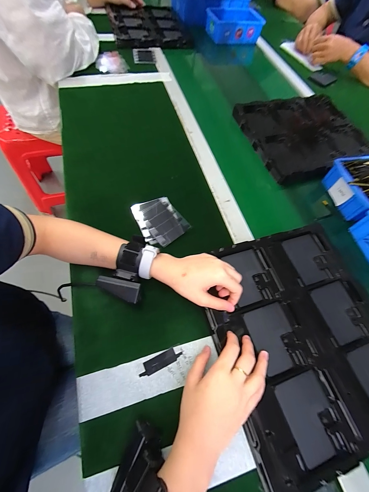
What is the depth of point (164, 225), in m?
0.407
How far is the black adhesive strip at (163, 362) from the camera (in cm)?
30.6
